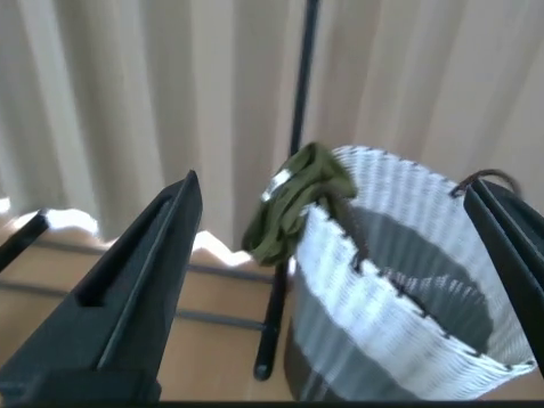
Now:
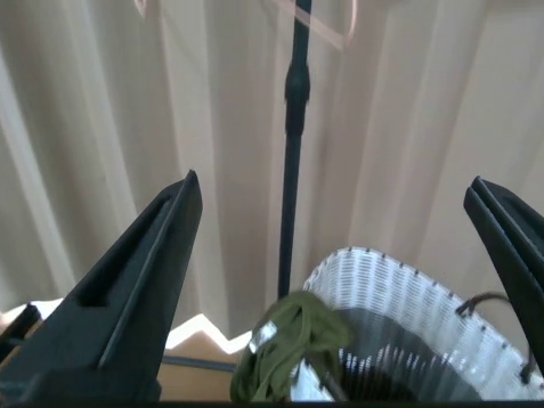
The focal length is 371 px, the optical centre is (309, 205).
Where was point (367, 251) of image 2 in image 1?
[370, 149]
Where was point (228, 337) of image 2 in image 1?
[232, 250]
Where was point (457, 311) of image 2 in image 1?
[451, 194]
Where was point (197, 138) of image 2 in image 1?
[215, 25]
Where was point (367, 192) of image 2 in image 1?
[371, 90]
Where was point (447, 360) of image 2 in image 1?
[439, 245]
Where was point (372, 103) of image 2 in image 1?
out of view
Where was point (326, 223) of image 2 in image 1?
[331, 124]
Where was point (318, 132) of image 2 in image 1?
[328, 24]
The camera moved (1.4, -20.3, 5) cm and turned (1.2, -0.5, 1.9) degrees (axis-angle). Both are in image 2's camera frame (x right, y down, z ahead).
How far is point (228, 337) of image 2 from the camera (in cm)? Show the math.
Same point in image 1: (232, 250)
Lens distortion: small
Without the rotation = (232, 250) rotated by (-1.2, 0.5, -1.9) degrees = (237, 260)
Disparity in y = 260 - 337 = -77 px
Pixels from centre = 260 - 205 = 55 px
Depth = (focal length · move down - pixels from centre · move ahead) / disparity = (371 · (-20.3) - 55 · 5) / (-77) = (-7531.3 - 275) / (-77) = -7806.3 / (-77) = 101.4 cm
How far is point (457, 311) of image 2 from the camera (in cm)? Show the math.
Same point in image 1: (451, 194)
Lens distortion: small
Without the rotation = (451, 194) rotated by (-1.2, 0.5, -1.9) degrees = (454, 197)
Disparity in y = 197 - 311 = -114 px
Pixels from centre = 197 - 205 = -8 px
Depth = (focal length · move down - pixels from centre · move ahead) / disparity = (371 · (-20.3) - (-8) · 5) / (-114) = (-7531.3 - (-40)) / (-114) = -7491.3 / (-114) = 65.7 cm
